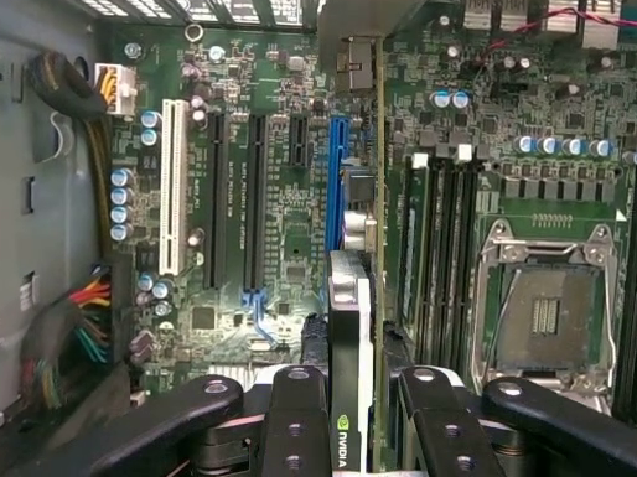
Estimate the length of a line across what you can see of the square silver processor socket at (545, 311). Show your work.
True size ≈ 7.4 cm
Endpoints: (542, 373), (549, 238)
Size in the image = √((549 - 542)² + (373 - 238)²) = 135 px
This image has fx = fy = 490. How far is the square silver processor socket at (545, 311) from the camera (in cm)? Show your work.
Depth = focal length × true size / size in the image = 490 × 7.4 / 135 = 26.9 cm
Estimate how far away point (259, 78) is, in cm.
24.8
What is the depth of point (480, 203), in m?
0.256
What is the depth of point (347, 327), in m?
0.129
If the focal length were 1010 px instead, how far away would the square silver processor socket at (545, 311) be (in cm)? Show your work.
Depth = focal length × true size / size in the image = 1010 × 7.4 / 135 = 55.4 cm
